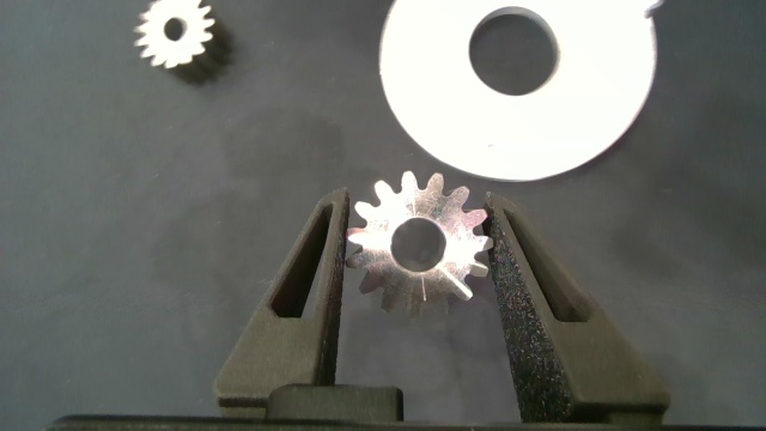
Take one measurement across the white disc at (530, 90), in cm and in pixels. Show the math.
Real size: about 13.5 cm
Endpoints: (384, 90), (649, 90)
Apparent size = 649 - 384 = 265 px
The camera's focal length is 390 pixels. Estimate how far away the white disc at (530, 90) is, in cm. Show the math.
Depth = focal length * real size / apparent size = 390 * 13.5 / 265 = 19.9 cm
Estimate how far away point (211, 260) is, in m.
0.22
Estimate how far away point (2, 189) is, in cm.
23.3
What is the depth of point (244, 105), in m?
0.22
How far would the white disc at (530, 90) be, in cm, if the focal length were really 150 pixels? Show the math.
Depth = focal length * real size / apparent size = 150 * 13.5 / 265 = 7.6 cm
